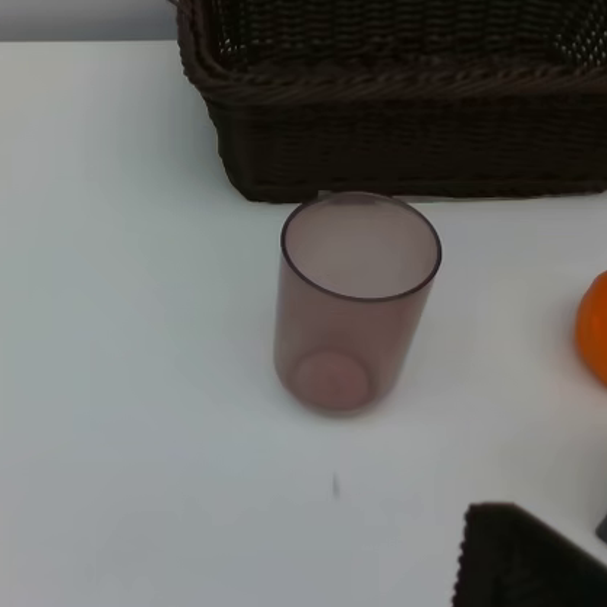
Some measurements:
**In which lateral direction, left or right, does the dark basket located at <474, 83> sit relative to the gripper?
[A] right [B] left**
A

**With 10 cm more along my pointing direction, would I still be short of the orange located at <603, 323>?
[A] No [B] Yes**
B

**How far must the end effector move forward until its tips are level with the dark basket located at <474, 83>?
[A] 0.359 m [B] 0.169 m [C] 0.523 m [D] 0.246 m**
A

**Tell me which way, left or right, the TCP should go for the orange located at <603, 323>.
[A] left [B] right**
B

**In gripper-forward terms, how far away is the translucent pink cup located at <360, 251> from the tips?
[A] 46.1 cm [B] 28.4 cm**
B

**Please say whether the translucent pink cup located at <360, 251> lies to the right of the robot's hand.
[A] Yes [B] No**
A

